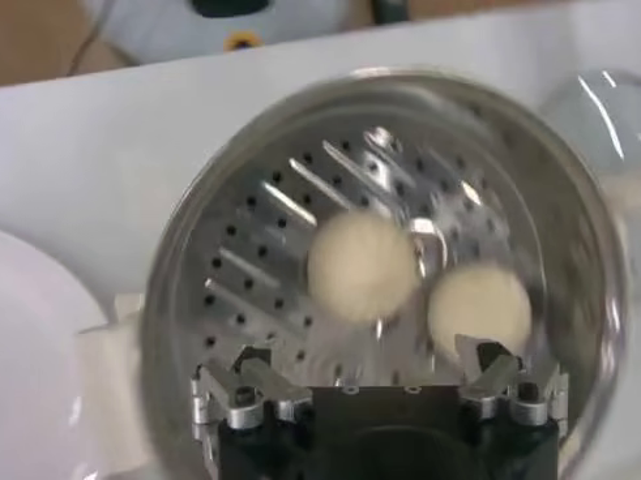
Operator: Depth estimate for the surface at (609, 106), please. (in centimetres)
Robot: 50.1 cm.
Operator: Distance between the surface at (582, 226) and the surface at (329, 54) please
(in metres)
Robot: 0.292 m.
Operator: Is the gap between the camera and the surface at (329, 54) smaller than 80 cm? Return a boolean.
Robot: True
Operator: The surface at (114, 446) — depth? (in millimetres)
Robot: 231 mm.
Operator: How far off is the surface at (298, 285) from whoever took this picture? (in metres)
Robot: 0.303 m.
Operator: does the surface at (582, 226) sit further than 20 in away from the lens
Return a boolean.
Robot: False
